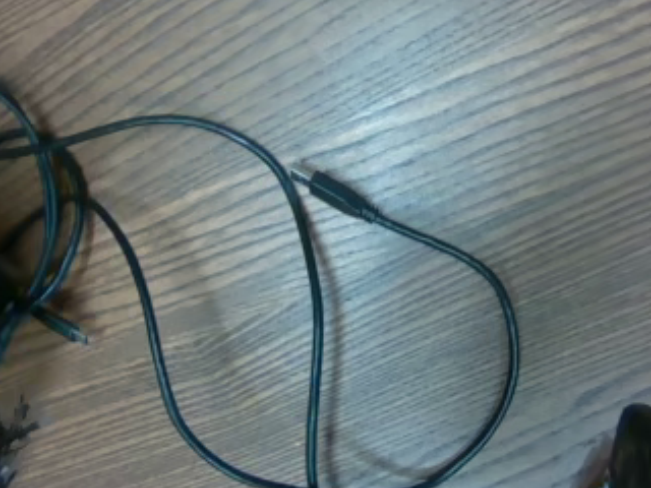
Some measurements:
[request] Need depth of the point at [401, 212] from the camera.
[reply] 0.328 m
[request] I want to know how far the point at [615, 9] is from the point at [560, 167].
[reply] 0.078 m
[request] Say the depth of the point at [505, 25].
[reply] 0.310 m
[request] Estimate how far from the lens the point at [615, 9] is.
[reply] 0.300 m
